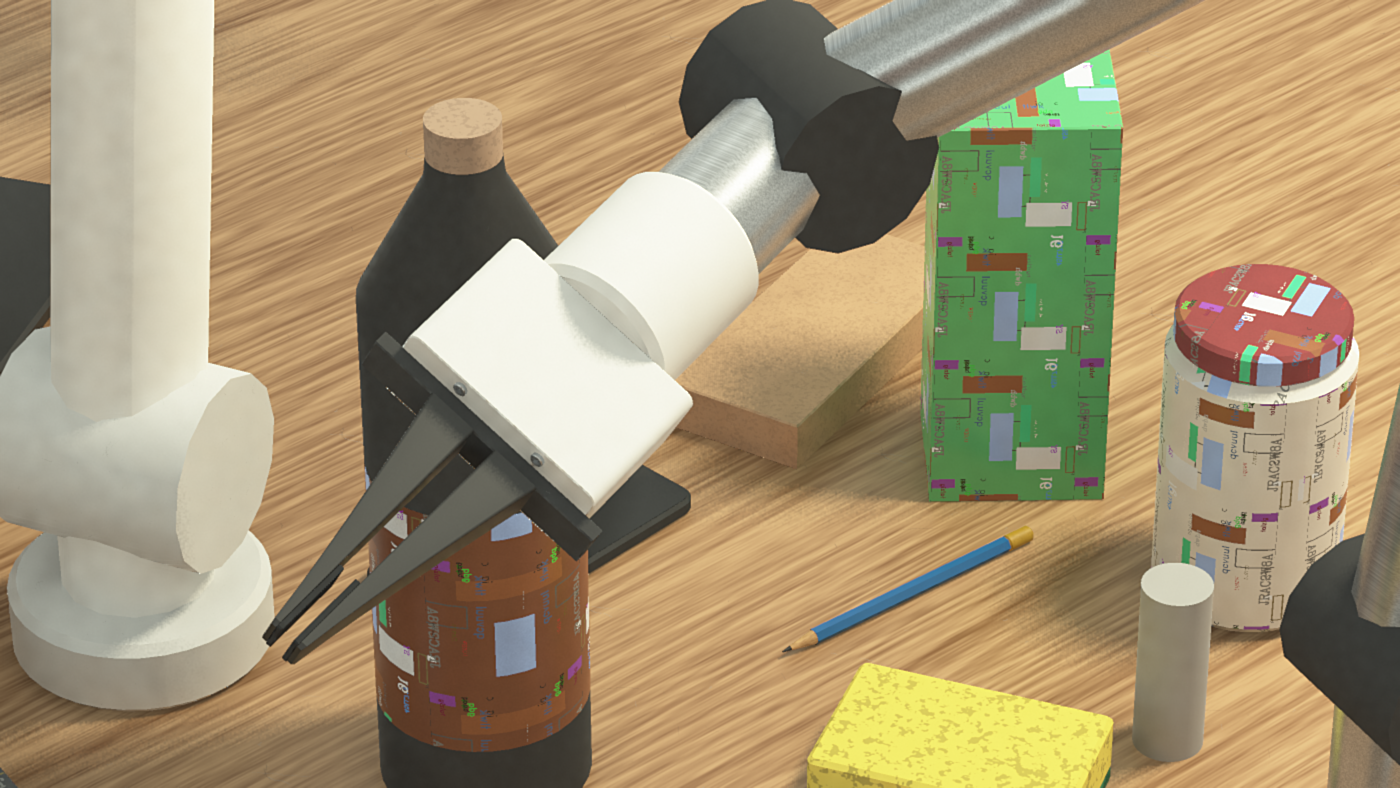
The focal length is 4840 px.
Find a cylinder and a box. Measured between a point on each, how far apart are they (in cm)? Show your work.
Cylinder: pixel (1172, 661), depth ≈ 197.9 cm
Box: pixel (1023, 294), depth ≈ 210.0 cm
Gap across the image ≈ 16.1 cm
Depth gap = 210.0 − 197.9 = 12.1 cm
Distance = √(gap across the image² + depth gap²) = √(16.1² + 12.1²) = 20.1 cm
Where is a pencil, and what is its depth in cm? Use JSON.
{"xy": [914, 588], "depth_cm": 209.9}
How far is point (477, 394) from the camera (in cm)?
157.0
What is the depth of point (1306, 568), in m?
2.063
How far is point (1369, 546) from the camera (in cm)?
176.3
